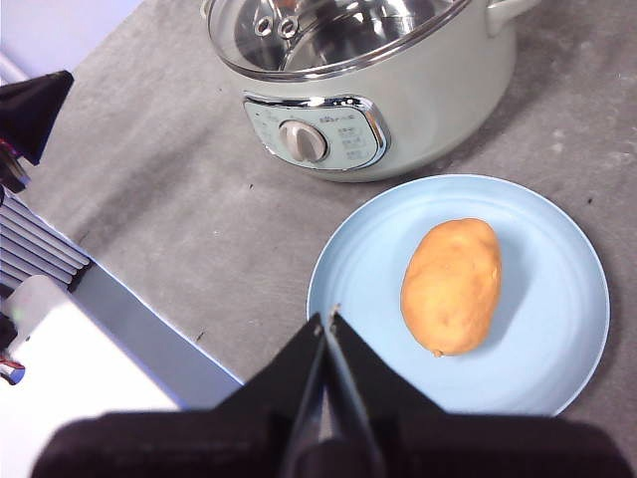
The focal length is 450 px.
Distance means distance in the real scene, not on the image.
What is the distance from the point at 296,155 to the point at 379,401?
29.6 centimetres

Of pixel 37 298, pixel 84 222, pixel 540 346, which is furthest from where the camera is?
pixel 84 222

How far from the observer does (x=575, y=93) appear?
0.386 meters

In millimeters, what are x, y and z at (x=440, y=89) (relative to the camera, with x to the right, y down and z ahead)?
(81, -106, 321)

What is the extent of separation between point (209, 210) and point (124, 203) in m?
0.122

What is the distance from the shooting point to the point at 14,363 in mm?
440

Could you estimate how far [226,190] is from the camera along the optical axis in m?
0.473

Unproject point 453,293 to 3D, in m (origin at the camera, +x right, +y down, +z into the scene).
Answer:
(0.078, 0.034, 0.275)

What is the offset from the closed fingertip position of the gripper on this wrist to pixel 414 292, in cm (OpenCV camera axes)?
(5.7, 1.0, 15.6)

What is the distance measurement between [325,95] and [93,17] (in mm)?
1304

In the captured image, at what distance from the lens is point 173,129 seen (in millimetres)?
559

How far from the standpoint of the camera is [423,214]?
367mm

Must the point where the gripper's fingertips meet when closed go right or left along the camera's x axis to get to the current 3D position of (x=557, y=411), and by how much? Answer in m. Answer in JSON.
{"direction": "right", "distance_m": 0.132}

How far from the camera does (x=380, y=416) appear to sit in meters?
0.075

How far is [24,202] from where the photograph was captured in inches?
23.17

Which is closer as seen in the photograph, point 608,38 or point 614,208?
point 614,208

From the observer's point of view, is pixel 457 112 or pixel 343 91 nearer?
pixel 343 91

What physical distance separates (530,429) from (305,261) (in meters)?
0.341

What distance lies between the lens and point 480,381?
0.294m

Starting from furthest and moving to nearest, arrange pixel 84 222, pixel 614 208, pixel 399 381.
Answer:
pixel 84 222, pixel 614 208, pixel 399 381

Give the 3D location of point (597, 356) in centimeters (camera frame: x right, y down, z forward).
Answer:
(15.8, 6.9, 26.3)

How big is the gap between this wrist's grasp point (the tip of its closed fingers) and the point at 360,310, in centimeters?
21.7

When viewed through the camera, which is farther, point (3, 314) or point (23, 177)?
point (3, 314)

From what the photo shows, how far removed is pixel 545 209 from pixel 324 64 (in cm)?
25.8

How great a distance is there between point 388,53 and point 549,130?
0.172m

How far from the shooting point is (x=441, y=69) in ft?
1.016

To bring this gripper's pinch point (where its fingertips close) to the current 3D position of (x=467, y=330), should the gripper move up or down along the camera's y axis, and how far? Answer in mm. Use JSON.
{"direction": "down", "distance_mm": 31}
